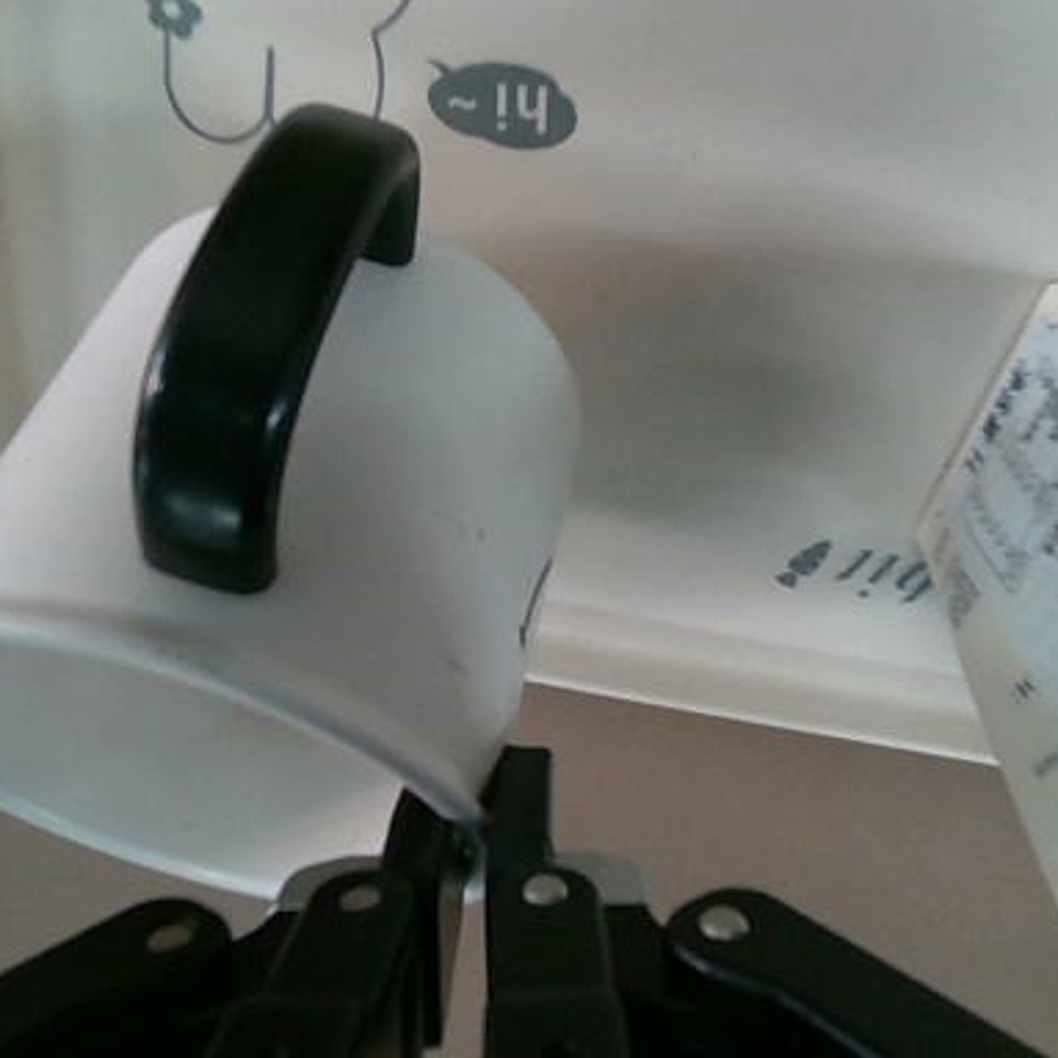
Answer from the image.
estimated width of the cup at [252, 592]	78 mm
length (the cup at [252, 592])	115 mm
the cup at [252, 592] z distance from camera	123 mm
